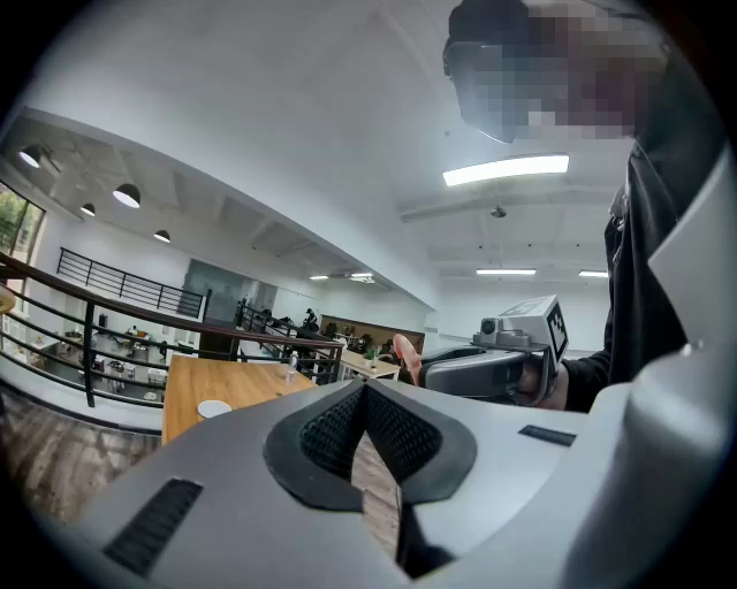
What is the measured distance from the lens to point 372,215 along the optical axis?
7.262 ft

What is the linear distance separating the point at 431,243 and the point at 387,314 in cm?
255.5

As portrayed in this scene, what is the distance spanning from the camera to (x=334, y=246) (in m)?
1.770

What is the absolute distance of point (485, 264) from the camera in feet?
11.147

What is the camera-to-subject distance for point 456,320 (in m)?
4.010

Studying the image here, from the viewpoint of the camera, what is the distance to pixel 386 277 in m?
2.454

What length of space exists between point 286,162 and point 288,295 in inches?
202.50

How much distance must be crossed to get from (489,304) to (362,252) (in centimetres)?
342.8

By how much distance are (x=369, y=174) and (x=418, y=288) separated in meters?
2.177

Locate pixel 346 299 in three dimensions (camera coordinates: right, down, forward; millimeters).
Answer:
(-762, 45, 6132)

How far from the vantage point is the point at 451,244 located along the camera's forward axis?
3.193 meters

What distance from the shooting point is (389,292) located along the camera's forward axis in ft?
17.457

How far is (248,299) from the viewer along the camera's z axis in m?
5.318

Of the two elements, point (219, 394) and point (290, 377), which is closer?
point (219, 394)

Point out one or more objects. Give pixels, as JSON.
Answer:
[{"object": "shrimp", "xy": [405, 352]}]

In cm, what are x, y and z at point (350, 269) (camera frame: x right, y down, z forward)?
(-55.6, -94.3, 566.3)

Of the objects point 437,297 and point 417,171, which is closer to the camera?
point 417,171

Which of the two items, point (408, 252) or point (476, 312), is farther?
point (476, 312)
